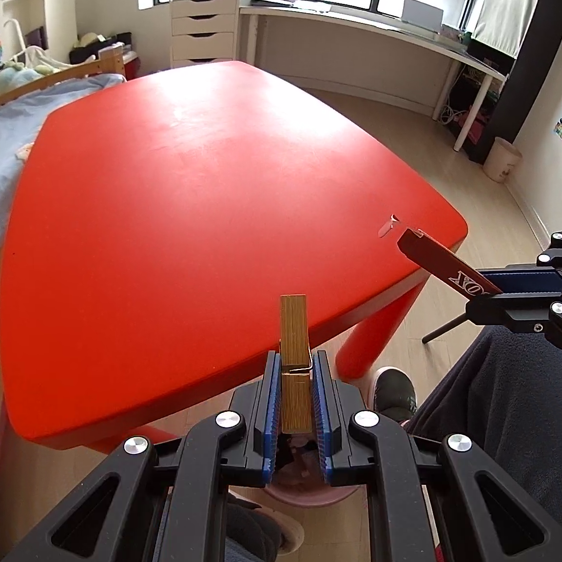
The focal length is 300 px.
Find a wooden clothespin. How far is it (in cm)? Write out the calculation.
Pixel: (294, 348)
Opposite edges: (296, 294), (297, 434)
Size in the image = √((297 - 296)² + (434 - 294)²) = 140 px
Physical size ≈ 5.9 cm
Depth = focal length × physical size / size in the image = 300 × 5.9 / 140 = 12.6 cm
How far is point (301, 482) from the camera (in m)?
0.512
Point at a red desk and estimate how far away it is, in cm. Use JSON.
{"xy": [196, 192], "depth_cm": 29.0}
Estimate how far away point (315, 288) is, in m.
0.239
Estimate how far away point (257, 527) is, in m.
0.204
